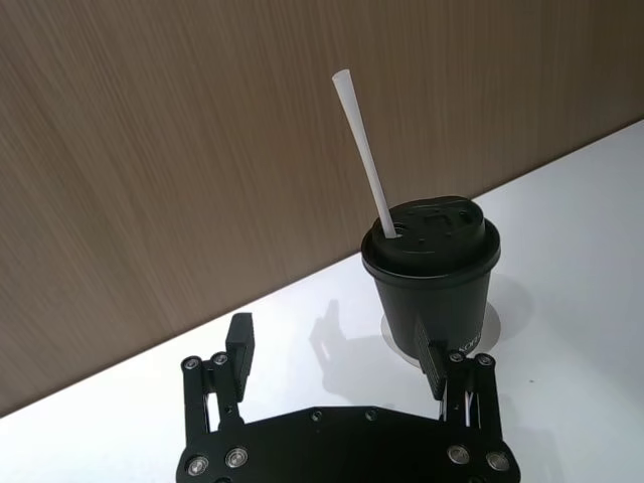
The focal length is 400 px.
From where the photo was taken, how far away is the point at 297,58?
13.35 inches

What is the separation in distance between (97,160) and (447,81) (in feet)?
1.126

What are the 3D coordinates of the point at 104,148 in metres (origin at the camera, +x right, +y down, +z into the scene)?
(-0.167, -0.073, 0.302)

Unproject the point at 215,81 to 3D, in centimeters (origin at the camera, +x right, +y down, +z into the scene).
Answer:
(-8.5, -13.1, 31.8)

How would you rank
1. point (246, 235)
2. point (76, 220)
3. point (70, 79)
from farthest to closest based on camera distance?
point (246, 235), point (76, 220), point (70, 79)

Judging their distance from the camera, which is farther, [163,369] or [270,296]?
[270,296]

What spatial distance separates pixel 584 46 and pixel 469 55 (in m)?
0.187

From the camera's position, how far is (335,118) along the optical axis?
0.377 m

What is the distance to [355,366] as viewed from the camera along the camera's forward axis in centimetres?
30.8

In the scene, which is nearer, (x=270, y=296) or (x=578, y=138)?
(x=270, y=296)

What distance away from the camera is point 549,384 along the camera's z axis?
0.262m

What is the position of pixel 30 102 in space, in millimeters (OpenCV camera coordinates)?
(-201, -98, 271)

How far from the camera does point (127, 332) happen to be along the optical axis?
36.9 centimetres

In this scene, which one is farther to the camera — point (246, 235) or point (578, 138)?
point (578, 138)

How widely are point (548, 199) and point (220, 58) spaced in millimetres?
391

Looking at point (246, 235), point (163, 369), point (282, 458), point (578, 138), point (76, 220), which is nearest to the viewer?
point (282, 458)

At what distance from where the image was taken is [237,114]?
0.336 m

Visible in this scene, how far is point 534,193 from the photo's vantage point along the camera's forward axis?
0.481 metres

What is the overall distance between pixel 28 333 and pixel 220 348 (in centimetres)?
16.0

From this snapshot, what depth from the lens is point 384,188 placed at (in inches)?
17.19

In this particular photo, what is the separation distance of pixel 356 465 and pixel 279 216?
30.3cm

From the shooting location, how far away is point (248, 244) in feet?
1.278

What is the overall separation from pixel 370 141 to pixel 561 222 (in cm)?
22.3
